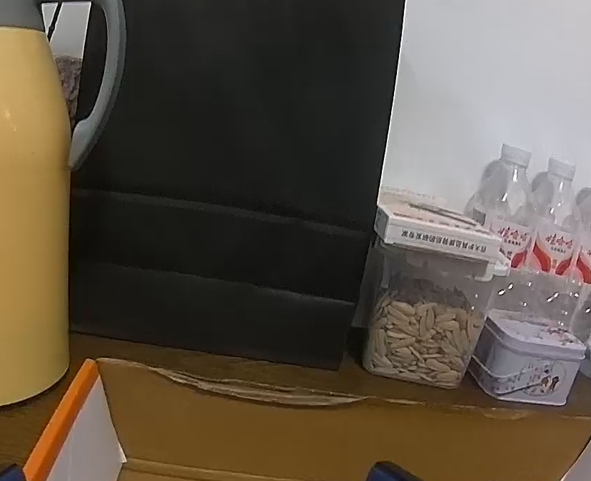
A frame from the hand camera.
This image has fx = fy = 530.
How much distance separates the camera from the spot at pixel (147, 428)? Tell me briefly. -> I'd estimate 0.270 m.
please estimate depth for the spot at pixel (328, 206)
Tell me briefly. -> I'd estimate 0.427 m.
am i right that the spot at pixel (227, 61) is further from camera than the spot at pixel (475, 434) -> Yes
For the spot at pixel (415, 193) and the spot at pixel (85, 265), whose distance to the camera is larger? Tell me briefly. -> The spot at pixel (415, 193) lies farther out.
distance the spot at pixel (198, 316) and the spot at pixel (227, 61)
Tell me briefly. -> 0.212 m
How far from the spot at pixel (328, 206) is the spot at pixel (85, 265)? Tell me briefly. -> Roughly 0.209 m in a straight line.
